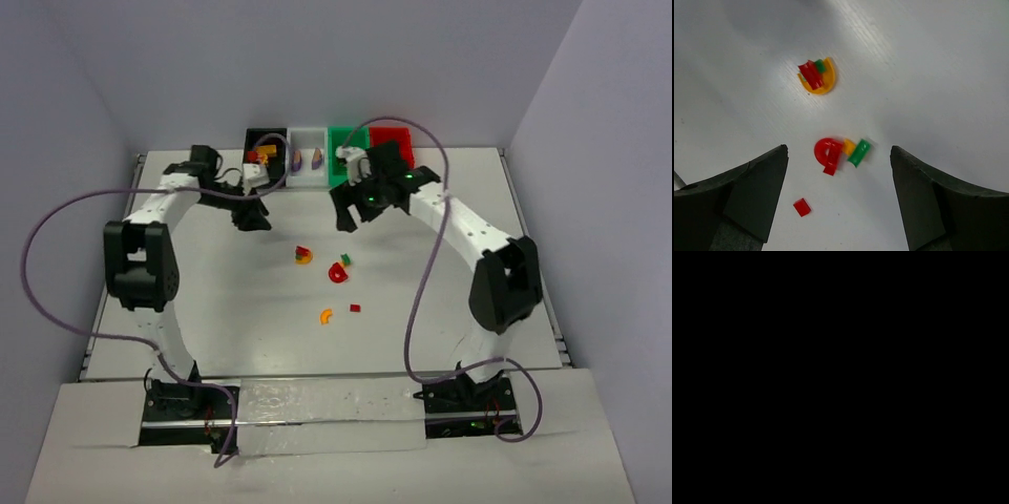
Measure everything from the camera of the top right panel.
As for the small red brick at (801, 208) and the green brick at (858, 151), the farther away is the small red brick.
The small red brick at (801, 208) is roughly 2.0 cm across.
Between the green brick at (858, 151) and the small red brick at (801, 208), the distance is 13.4 cm.
